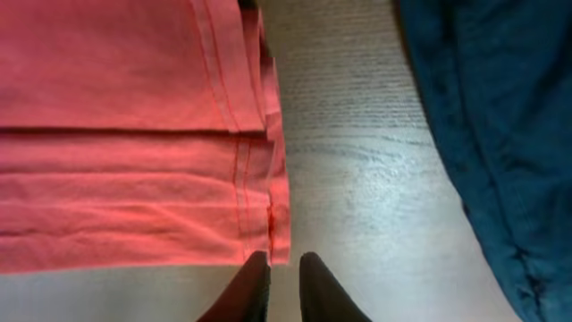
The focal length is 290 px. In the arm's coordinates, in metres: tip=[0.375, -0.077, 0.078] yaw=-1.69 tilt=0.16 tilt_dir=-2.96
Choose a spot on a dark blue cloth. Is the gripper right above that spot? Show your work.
Dark blue cloth: pixel (489, 46)
Spot straight below the gripper: (277, 144)
Offset right in the image ~ 0.095 m
Offset up in the image ~ 0.053 m
Image right, in the arm's axes = (cos(yaw), sin(yaw)) = (cos(-1.69), sin(-1.69)) = (-0.119, -0.993)
Image up, in the arm's axes = (-sin(yaw), cos(yaw)) = (0.993, -0.119)
Move = offset right * image right + offset up * image up = 0.095 * (-0.119, -0.993) + 0.053 * (0.993, -0.119) = (0.041, -0.101) m
Goal = tip + move = (0.375, -0.077) + (0.041, -0.101) = (0.416, -0.178) m
Distance to move = sqrt(0.041**2 + (-0.101)**2) = 0.109 m
Lined up (within 0.02 m)? 0.109 >= 0.02, so no
